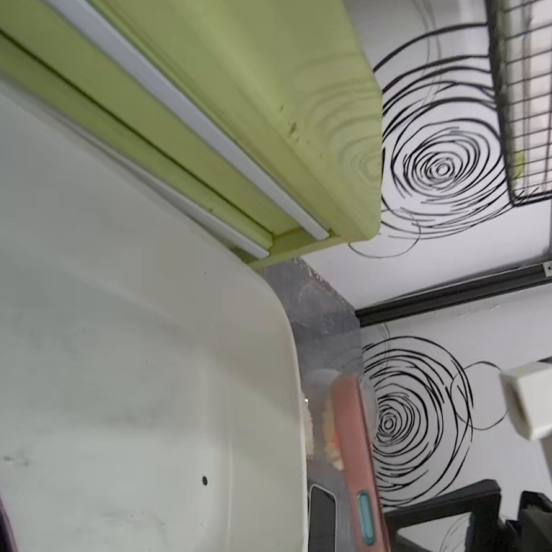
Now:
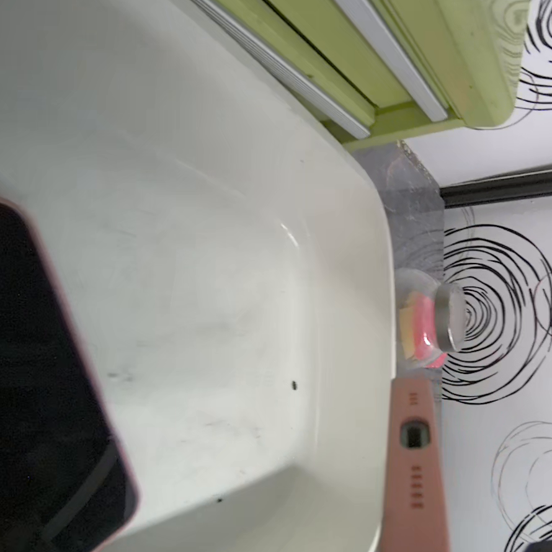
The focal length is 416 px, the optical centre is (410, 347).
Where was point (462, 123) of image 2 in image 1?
[342, 239]
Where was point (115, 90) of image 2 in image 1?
[38, 220]
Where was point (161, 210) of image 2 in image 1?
[72, 315]
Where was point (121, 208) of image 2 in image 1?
[33, 312]
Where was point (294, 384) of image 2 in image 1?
[204, 479]
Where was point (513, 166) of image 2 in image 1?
[415, 285]
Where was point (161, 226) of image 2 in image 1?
[71, 328]
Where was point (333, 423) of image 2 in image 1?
[246, 516]
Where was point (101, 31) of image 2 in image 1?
[31, 177]
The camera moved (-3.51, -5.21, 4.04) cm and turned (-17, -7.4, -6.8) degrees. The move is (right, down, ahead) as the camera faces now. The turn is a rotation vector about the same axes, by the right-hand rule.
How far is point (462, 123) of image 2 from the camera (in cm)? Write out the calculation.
Same point in image 1: (342, 239)
Lens distortion: small, but non-square pixels can throw off triangulation
Depth: about 29.6 cm
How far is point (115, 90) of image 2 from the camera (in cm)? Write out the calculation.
Same point in image 1: (38, 220)
Lens distortion: small, but non-square pixels can throw off triangulation
Depth: about 18.8 cm
